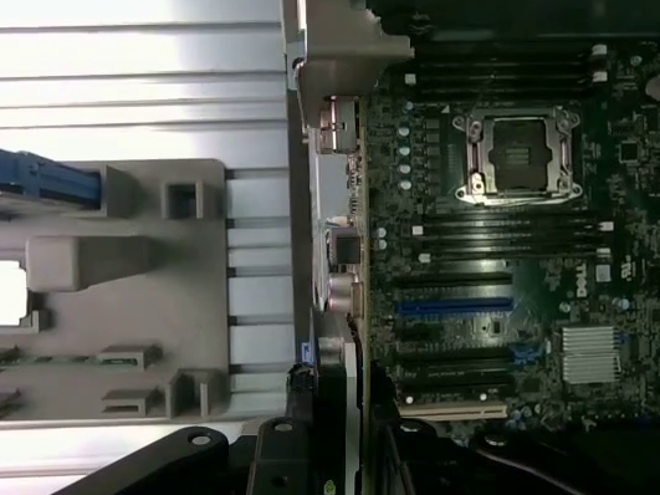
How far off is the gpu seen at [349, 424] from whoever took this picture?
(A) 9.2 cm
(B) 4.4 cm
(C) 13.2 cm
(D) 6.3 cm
(C) 13.2 cm
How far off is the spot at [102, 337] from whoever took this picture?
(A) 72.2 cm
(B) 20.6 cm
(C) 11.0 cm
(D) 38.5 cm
(D) 38.5 cm
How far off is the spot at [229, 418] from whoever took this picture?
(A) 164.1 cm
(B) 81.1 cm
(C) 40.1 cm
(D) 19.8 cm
(C) 40.1 cm
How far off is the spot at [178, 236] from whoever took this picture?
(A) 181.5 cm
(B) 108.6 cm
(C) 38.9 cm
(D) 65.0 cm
(C) 38.9 cm
